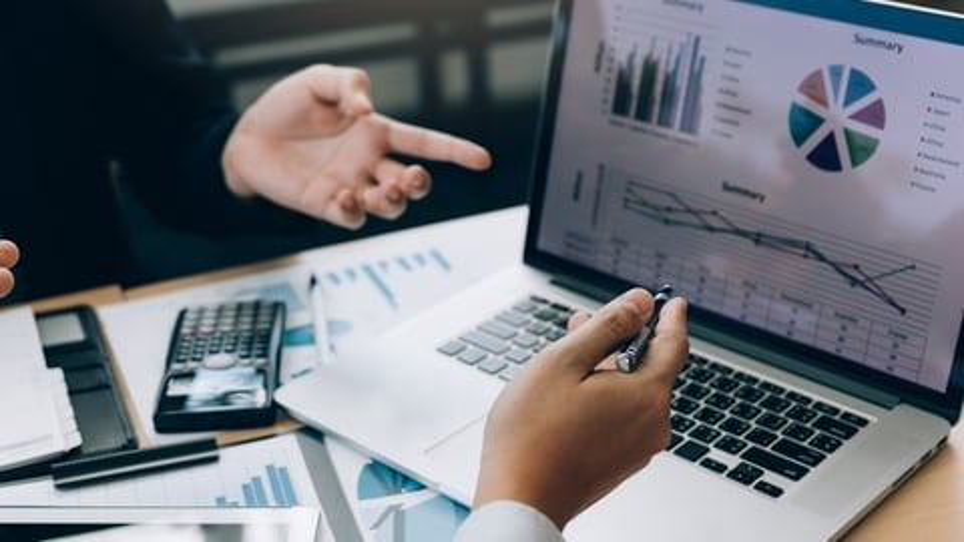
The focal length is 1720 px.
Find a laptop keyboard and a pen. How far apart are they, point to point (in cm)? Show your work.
Laptop keyboard: at (699, 404), depth ≈ 110.7 cm
Pen: at (131, 462), depth ≈ 109.8 cm
Offset in the image plane ≈ 36.6 cm
Depth offset = 110.7 - 109.8 = 0.9 cm
Distance = √(offset in the image plane² + depth offset²) = √(36.6² + 0.9²) = 36.6 cm
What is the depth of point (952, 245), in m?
1.06
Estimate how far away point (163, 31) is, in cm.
157.7
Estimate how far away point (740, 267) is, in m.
1.17
